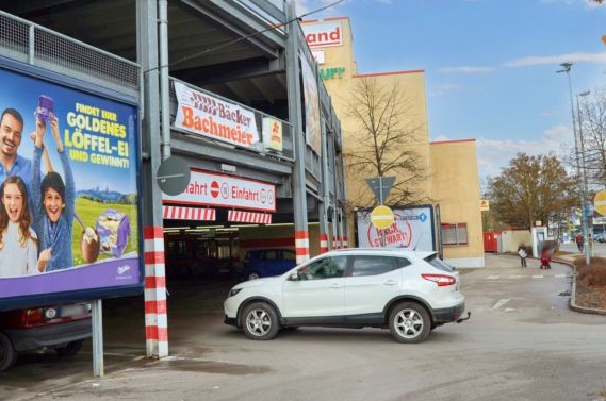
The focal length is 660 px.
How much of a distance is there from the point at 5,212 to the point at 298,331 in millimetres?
6994

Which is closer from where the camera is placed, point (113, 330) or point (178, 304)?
point (113, 330)

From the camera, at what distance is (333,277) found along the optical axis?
12064 millimetres

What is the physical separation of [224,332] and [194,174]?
3.41m

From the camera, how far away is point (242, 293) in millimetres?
12577

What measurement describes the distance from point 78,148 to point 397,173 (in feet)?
96.4

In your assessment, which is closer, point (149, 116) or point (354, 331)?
point (149, 116)

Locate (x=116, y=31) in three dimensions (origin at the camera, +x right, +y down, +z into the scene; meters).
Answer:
(-4.46, -4.06, 15.42)

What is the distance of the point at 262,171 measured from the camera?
1630cm

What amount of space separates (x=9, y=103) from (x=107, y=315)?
444 inches

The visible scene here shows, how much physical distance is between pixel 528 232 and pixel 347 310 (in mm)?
50721

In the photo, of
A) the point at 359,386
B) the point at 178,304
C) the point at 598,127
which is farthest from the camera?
the point at 598,127

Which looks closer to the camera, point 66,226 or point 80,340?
point 66,226

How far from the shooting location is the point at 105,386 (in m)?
8.74

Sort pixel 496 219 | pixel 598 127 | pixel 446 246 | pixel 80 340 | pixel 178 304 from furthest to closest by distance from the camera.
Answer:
pixel 496 219 > pixel 446 246 > pixel 598 127 > pixel 178 304 > pixel 80 340

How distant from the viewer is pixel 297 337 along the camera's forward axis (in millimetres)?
12605

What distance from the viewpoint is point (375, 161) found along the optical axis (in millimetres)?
37467

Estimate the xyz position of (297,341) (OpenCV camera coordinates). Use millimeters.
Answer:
(-104, 2585, 12119)

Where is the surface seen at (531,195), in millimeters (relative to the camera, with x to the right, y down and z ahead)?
(19198, -472, 56664)

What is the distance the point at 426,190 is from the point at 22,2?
29.4m

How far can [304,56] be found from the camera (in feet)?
61.3

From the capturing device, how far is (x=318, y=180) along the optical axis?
70.1 feet

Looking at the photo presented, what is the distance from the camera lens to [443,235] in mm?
40974
